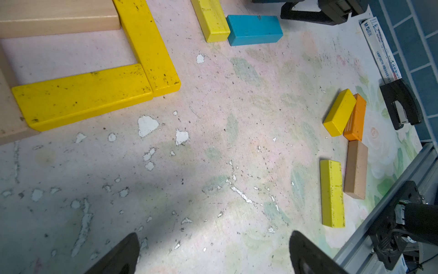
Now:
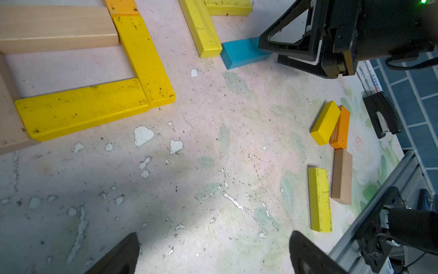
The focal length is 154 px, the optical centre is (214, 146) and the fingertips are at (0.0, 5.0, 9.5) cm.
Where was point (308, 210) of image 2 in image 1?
[320, 205]
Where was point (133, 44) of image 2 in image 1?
[135, 26]
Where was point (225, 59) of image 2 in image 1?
[232, 42]
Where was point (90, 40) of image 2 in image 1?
[90, 22]
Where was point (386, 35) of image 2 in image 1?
out of view
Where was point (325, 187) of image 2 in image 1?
[339, 181]
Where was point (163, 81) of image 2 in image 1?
[167, 67]
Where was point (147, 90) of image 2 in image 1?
[150, 77]
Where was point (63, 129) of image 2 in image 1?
[63, 118]
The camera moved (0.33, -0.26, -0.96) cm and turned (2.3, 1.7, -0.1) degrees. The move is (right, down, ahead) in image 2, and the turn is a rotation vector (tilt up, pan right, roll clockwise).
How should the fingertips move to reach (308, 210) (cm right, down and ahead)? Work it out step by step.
Match in image 1: (320, 205)
Lens distortion: small
Corrected for the turn = (320, 205) rotated by (-2.3, -1.7, 0.1) degrees = (315, 211)
Disparity in x = 315 - 308 = 7 px, too small to triangulate
Estimated depth ≈ 23.7 cm
Right of the camera ≈ 14.7 cm
Down from the camera ≈ 9.3 cm
Offset = (right, down, depth) - fingertips = (14.7, 9.3, 23.7) - (0.0, 5.0, 9.5) = (14.7, 4.3, 14.2) cm
Between the fingers? no
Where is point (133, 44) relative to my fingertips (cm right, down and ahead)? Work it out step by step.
Match in image 1: (135, 26)
Lens distortion: small
Corrected for the turn = (135, 26) rotated by (-2.3, -1.7, 0.1) degrees = (132, 34)
Disparity in y = 34 - 44 = -10 px
Pixels from centre = 34 - 146 = -112 px
Depth = (focal length × move down - pixels from centre × move ahead) / disparity = (154 × (-0.26) - (-112) × (-0.96)) / (-10) = (-40.04 - 107.52) / (-10) = -147.56 / (-10) = 14.8 cm
Right of the camera ≈ -7.7 cm
Down from the camera ≈ -9.2 cm
Offset = (right, down, depth) - fingertips = (-7.7, -9.2, 14.8) - (0.0, 5.0, 9.5) = (-7.7, -14.2, 5.3) cm
Between the fingers? no
